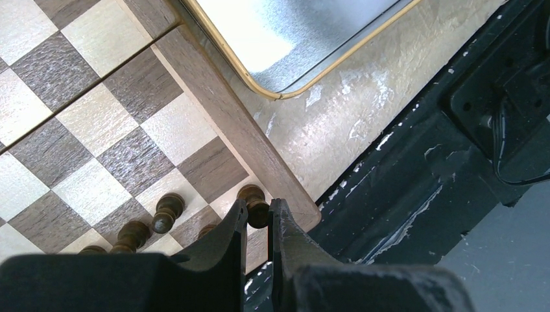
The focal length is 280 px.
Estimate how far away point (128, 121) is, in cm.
15.0
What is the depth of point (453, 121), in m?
0.203
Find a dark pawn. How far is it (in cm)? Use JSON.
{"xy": [170, 206], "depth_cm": 15.4}
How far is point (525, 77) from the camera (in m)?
0.195
